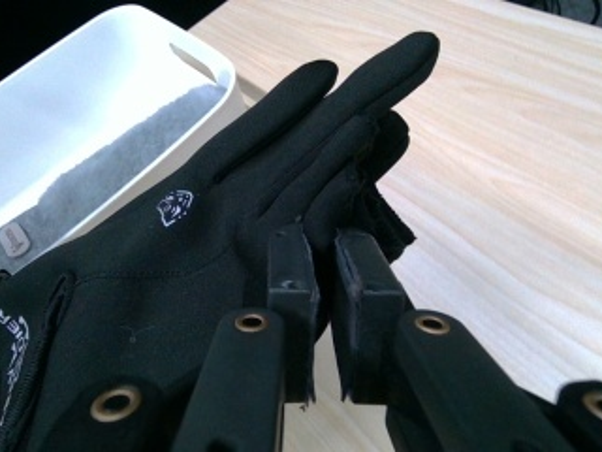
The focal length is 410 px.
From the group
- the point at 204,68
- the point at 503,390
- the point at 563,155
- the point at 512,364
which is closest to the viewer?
the point at 503,390

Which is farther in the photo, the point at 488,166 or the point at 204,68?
the point at 204,68

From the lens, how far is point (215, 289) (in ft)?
0.332

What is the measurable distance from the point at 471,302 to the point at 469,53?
0.234 metres

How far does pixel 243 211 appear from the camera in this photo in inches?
4.37

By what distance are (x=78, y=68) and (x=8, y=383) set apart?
1.130ft

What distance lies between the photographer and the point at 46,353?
0.341 ft

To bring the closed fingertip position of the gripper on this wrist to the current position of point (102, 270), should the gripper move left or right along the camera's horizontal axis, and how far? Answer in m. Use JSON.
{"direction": "left", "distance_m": 0.059}

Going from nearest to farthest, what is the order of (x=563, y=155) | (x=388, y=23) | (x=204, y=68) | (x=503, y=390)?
(x=503, y=390) < (x=563, y=155) < (x=204, y=68) < (x=388, y=23)

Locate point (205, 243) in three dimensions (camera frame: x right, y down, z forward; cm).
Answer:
(-2.6, 0.5, 11.2)

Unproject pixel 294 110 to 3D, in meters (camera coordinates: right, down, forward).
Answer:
(-0.002, -0.034, 0.121)

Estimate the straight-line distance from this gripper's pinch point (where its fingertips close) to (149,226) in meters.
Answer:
0.047

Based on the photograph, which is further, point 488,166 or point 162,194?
point 488,166

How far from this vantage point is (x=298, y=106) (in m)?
0.121

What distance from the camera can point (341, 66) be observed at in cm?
40.2

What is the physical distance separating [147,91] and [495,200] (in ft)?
1.132

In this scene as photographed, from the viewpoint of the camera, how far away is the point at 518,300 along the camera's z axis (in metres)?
0.260

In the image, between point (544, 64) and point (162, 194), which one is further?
point (544, 64)

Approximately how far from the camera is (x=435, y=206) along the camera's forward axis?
0.304 metres

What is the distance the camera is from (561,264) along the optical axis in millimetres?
266

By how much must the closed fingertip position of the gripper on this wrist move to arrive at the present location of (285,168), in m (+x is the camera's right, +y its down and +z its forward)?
(-0.006, -0.022, 0.001)

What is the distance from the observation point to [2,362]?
0.122 metres

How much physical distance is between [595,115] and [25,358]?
0.379 meters

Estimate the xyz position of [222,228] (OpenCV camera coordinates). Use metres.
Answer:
(-0.022, 0.001, 0.112)

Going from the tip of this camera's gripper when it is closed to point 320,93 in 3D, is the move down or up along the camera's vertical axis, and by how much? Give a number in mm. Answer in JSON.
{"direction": "up", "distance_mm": 47}

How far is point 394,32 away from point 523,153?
18.5 centimetres

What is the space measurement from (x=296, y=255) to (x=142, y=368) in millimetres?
46
